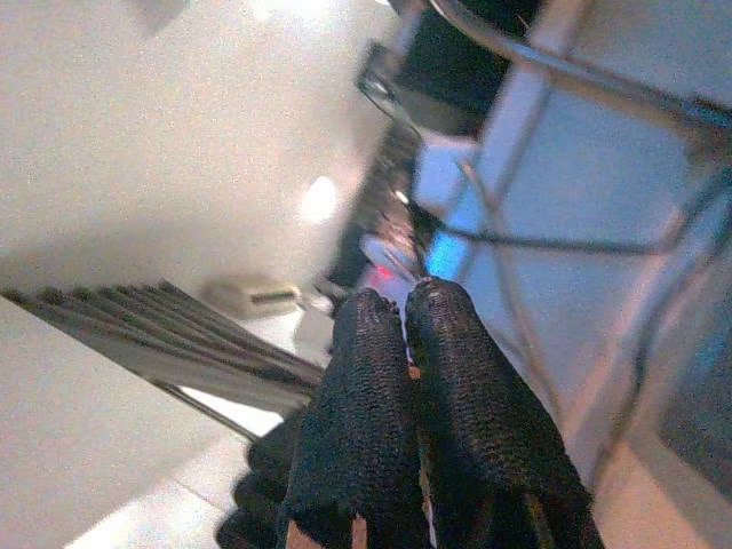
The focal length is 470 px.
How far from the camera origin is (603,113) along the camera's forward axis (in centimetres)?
43.5

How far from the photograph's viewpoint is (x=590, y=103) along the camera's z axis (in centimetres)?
43.6

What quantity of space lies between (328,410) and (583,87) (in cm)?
45.5

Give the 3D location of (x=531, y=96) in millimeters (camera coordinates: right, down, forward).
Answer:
(158, -175, 447)

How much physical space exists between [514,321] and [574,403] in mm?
105

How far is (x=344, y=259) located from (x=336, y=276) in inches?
1.00

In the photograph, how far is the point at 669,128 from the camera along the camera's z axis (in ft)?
1.384

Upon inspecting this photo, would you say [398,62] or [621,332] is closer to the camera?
[621,332]

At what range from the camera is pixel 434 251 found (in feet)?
1.553

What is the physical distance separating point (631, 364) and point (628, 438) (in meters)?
0.071

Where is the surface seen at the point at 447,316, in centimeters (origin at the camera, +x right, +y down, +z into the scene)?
(1.4, 0.7, 7.9)

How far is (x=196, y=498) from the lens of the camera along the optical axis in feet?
3.192

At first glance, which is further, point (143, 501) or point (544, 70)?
point (143, 501)

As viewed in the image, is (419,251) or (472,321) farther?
(419,251)

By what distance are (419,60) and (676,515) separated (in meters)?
0.527

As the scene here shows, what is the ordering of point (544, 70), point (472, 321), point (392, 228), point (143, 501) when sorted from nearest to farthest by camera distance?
point (472, 321)
point (544, 70)
point (392, 228)
point (143, 501)

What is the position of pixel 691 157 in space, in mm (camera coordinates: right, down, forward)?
(260, -96, 369)

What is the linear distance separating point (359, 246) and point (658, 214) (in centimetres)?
30.9

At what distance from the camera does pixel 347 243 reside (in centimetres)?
56.6

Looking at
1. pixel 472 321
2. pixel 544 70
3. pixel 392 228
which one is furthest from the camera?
pixel 392 228

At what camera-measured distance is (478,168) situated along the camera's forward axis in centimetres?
45.9

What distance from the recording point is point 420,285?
0.305ft

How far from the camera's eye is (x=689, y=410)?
35.6 cm
